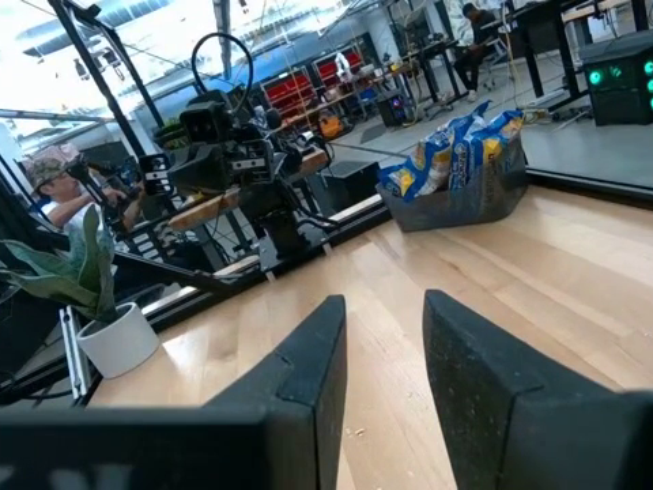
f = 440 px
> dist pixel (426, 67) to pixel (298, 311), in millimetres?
about 4617 mm
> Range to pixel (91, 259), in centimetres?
about 62.8 cm
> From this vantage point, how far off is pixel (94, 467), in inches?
about 1.5 in
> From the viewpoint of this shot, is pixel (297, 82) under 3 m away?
no
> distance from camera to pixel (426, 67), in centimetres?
about 462.9 cm
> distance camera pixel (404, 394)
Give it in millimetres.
about 365 mm
